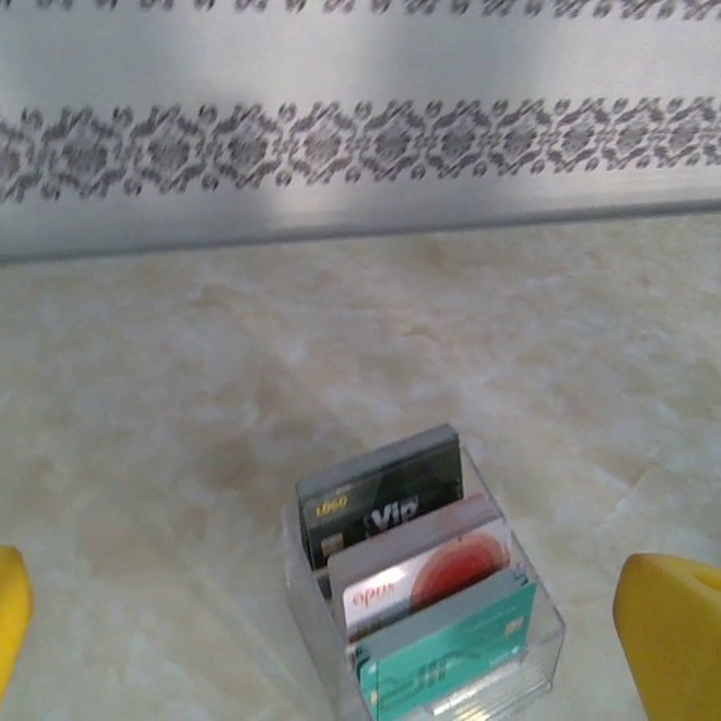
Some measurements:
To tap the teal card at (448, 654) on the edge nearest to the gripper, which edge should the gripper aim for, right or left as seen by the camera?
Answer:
Left
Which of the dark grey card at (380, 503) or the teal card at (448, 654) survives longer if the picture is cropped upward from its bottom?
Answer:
The dark grey card
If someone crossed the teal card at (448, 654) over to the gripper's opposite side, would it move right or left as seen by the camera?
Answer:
Left
